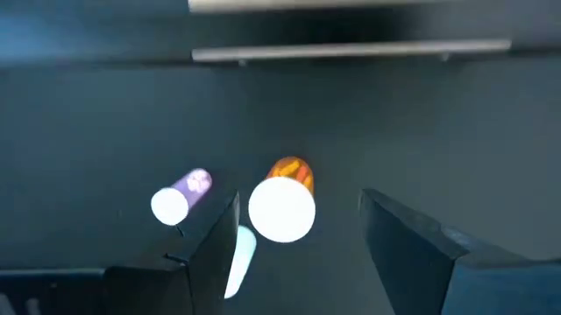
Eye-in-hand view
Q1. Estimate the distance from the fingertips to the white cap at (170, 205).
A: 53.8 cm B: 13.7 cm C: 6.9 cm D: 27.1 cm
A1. B

